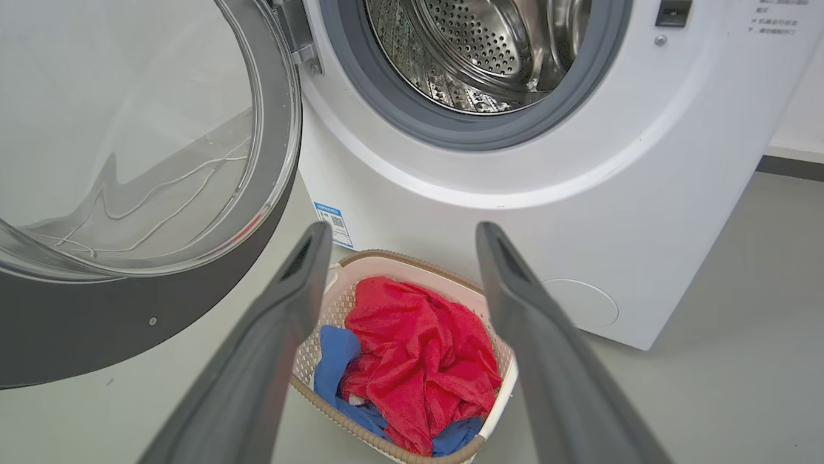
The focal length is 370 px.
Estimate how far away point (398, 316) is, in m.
0.555
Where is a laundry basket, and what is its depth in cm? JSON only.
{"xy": [372, 262], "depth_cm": 59.3}
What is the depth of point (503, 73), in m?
0.767
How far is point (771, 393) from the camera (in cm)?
48.1
